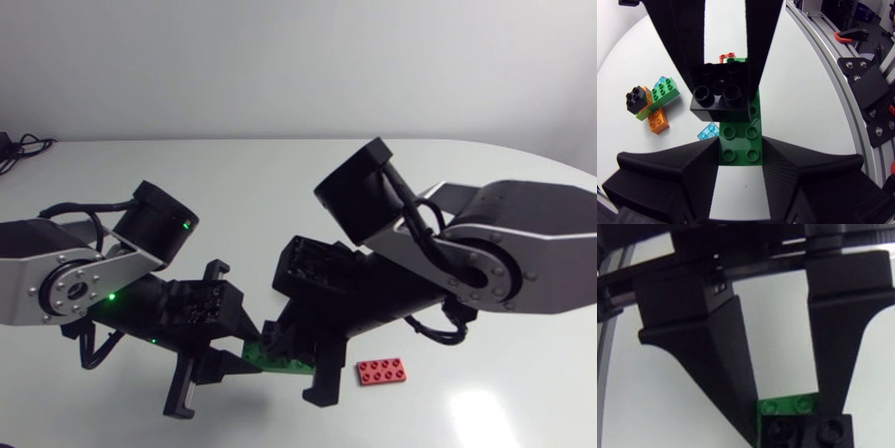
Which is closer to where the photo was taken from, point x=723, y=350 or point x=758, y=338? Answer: Point x=723, y=350.
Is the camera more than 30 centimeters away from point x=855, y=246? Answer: No.
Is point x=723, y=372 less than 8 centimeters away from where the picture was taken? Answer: No.
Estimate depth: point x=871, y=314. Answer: 10.4 centimeters.
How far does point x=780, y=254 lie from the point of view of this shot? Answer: 11.0 centimeters.
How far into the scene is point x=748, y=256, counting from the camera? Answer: 10.5 centimeters.
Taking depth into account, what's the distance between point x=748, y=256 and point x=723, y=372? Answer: 4.7 centimeters.
